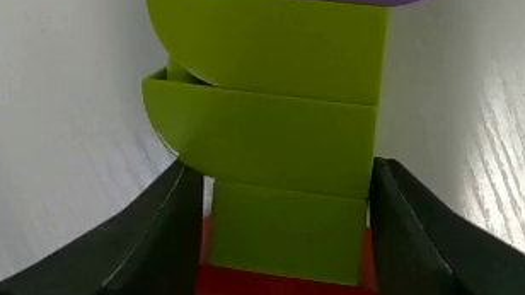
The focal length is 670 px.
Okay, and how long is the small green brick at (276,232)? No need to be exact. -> It's 3 centimeters long.
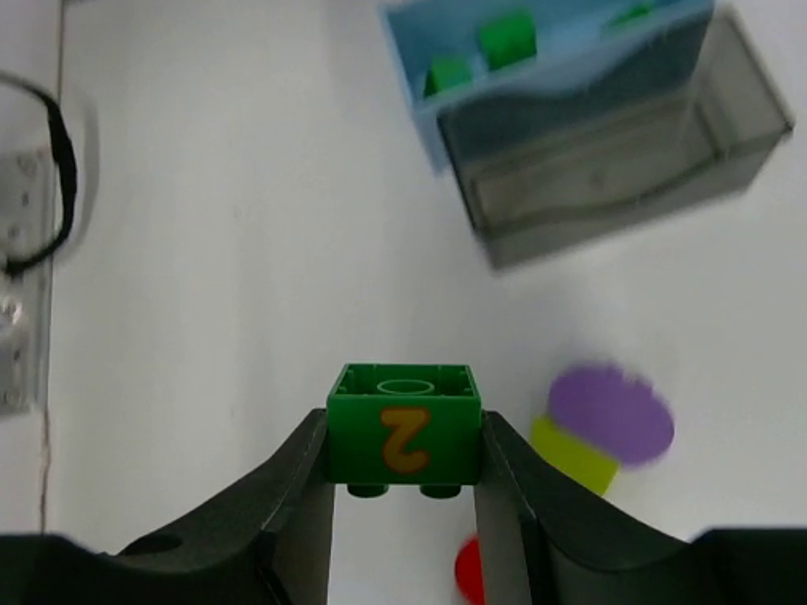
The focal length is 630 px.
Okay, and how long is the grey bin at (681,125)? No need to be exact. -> It's 17 centimeters long.
